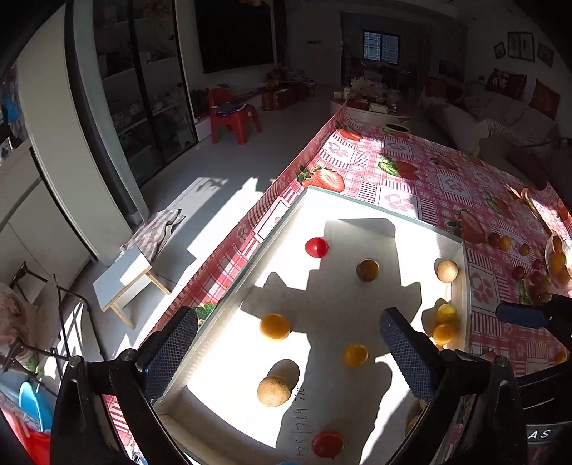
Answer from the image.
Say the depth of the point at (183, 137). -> 162.8 centimetres
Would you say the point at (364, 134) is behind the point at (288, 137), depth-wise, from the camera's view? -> No
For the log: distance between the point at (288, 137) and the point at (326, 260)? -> 194.2 centimetres
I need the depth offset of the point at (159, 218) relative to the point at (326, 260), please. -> 93.3 centimetres
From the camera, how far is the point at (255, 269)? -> 20.0 centimetres
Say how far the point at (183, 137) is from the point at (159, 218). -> 92.6 centimetres
